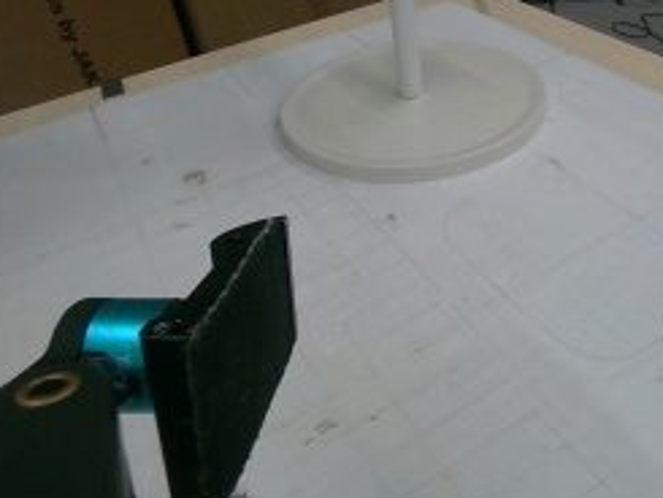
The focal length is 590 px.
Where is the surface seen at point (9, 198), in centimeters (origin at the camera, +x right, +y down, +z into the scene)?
(-22.9, -3.7, 46.3)

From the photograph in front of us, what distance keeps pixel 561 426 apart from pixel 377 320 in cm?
10.5

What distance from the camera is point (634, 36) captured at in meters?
2.141

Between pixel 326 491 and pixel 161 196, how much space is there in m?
0.259

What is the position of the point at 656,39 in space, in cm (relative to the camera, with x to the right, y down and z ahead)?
(125.1, -81.4, 208.6)

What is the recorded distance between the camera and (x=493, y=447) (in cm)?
23.7

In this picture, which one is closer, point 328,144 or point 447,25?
point 328,144

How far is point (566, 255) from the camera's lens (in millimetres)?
311

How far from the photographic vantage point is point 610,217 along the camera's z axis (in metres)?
0.327

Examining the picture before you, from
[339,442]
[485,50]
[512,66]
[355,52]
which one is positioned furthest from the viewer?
[355,52]

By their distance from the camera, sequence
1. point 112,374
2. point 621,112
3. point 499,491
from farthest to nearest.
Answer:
1. point 621,112
2. point 499,491
3. point 112,374

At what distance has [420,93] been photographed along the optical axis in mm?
456

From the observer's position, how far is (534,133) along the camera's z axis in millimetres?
406

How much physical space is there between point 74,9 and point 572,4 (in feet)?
6.520

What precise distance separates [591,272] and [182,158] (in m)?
0.310

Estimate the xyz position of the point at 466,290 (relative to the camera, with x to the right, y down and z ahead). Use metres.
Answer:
(0.072, 0.022, 0.307)

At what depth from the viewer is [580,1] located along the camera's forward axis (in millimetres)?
2494

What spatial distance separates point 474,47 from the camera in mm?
508

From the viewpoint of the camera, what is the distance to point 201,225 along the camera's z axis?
394mm

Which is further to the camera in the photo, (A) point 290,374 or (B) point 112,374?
(A) point 290,374

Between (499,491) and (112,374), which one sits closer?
(112,374)

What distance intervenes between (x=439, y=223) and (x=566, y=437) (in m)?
0.155

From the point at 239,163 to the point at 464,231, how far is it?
0.186 m
